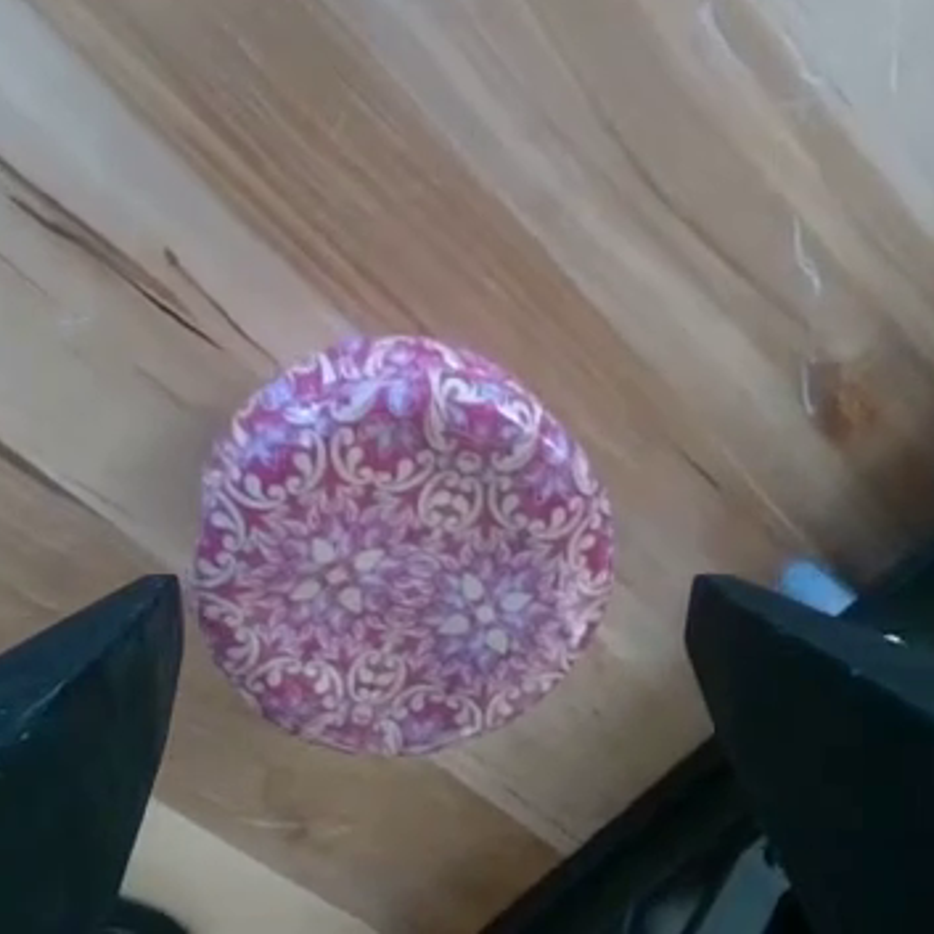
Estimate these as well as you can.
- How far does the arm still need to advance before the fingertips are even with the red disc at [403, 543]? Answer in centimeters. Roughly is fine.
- 2 centimeters
